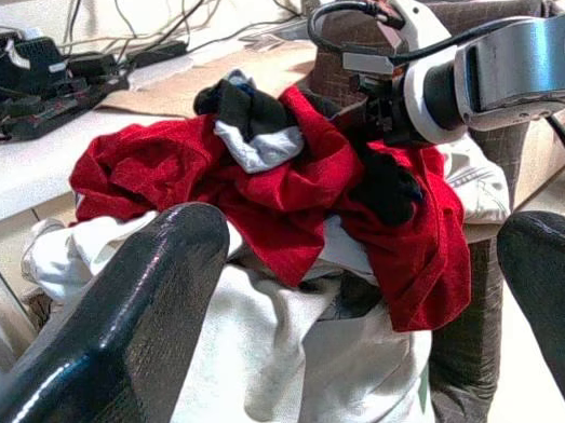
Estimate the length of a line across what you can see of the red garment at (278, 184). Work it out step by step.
Physical size ≈ 29.9 cm
Edges: (121, 130), (468, 251)
Apparent size = √((468 − 121)² + (251 − 130)²) = 367 px
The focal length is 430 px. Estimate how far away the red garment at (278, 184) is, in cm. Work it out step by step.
Distance from the camera = focal length × physical size / apparent size = 430 × 29.9 / 367 = 35.0 cm
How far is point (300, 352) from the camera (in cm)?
28.1
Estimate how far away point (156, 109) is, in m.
0.65
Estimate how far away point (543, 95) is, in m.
0.24
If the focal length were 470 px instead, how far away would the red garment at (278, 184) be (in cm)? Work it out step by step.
Distance from the camera = focal length × physical size / apparent size = 470 × 29.9 / 367 = 38.3 cm
